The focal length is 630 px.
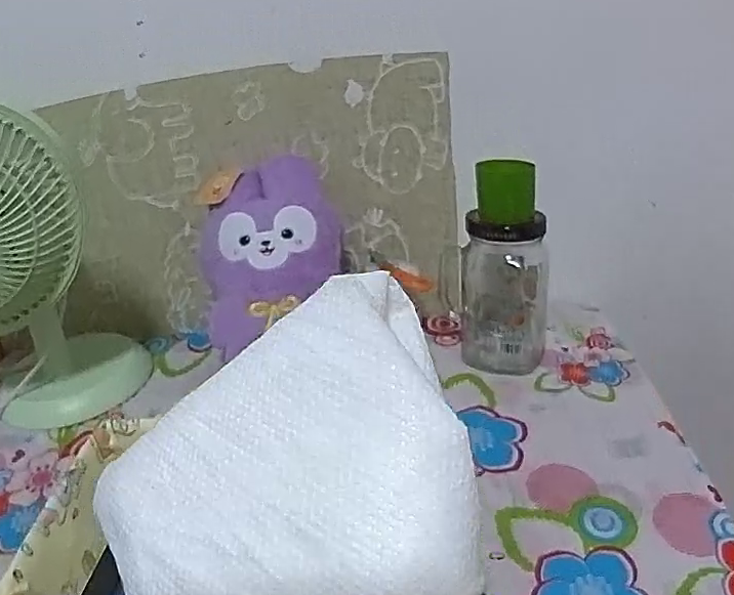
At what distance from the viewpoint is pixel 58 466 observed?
0.482m

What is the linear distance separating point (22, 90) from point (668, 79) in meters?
0.693

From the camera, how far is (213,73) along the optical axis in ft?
1.967

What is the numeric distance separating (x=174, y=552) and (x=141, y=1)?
0.621 metres

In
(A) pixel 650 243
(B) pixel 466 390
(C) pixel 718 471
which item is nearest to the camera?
(B) pixel 466 390

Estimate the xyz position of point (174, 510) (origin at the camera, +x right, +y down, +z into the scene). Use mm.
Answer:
(-29, 32, 89)

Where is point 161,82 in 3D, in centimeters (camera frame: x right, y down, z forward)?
(-20.2, -22.7, 60.0)

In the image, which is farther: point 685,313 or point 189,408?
point 685,313

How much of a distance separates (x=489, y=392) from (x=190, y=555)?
0.481m

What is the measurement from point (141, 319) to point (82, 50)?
0.317m

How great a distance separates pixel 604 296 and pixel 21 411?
64.2 centimetres

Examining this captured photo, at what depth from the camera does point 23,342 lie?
27.75 inches

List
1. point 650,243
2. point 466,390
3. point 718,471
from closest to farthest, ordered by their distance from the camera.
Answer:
point 466,390 < point 650,243 < point 718,471

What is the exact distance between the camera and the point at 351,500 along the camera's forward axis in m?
0.083

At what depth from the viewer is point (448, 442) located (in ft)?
0.283

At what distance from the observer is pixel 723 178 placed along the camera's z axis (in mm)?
642

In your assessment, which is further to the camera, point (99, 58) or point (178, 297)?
point (178, 297)

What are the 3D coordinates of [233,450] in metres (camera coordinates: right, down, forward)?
(-0.020, 0.023, 0.091)

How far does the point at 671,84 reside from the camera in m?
0.604

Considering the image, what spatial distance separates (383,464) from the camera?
8.5 cm

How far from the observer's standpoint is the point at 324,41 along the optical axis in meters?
0.591

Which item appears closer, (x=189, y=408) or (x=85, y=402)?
(x=189, y=408)

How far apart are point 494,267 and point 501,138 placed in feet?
0.556
